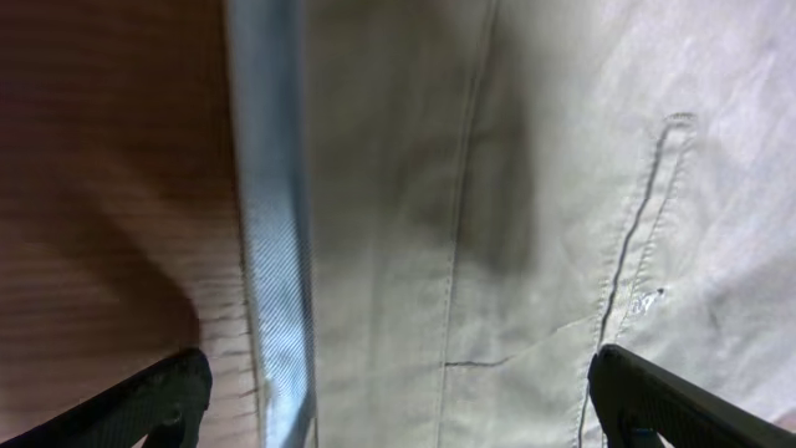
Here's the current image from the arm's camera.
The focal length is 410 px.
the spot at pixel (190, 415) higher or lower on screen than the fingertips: Lower.
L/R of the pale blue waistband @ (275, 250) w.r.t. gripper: Left.
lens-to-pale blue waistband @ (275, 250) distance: 99 millimeters.
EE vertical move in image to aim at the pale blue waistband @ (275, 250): Up.
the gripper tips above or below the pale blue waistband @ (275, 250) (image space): Below.
